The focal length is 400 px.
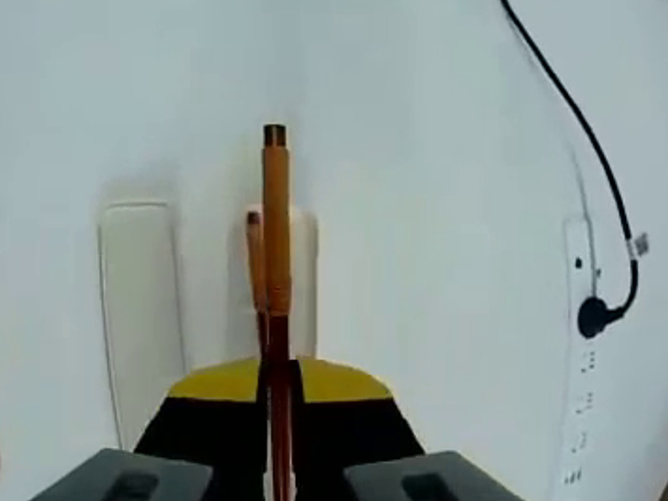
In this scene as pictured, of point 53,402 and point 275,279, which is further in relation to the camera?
point 53,402

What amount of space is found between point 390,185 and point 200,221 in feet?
0.438

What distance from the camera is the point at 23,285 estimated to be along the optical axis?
210 mm

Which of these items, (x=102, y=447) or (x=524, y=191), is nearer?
(x=102, y=447)

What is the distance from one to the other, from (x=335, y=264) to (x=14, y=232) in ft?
0.743

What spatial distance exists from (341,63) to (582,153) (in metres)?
0.258

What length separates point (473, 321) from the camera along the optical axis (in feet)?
0.938

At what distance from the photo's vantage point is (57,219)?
0.721 feet

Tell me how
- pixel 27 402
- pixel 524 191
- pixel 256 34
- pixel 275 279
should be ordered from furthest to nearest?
pixel 524 191, pixel 256 34, pixel 27 402, pixel 275 279

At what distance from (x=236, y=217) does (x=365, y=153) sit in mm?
102

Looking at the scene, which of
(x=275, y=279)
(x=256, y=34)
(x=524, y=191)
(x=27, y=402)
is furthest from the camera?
(x=524, y=191)

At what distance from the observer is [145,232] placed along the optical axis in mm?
235

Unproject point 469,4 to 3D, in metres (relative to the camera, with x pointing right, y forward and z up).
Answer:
(0.145, 0.324, 0.232)

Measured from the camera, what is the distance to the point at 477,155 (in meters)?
0.301

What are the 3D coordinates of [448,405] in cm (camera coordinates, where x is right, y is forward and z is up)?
(8.8, 27.6, -11.8)

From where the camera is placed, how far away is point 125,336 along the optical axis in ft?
0.740

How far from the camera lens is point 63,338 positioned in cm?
21.4

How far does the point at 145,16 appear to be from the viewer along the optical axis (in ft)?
0.807

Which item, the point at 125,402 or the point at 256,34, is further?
the point at 256,34

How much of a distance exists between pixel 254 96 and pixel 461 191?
0.558 feet

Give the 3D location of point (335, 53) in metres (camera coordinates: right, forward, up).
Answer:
(0.005, 0.280, 0.150)

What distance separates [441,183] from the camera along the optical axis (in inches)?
11.41

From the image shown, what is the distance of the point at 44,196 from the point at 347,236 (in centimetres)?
21.2
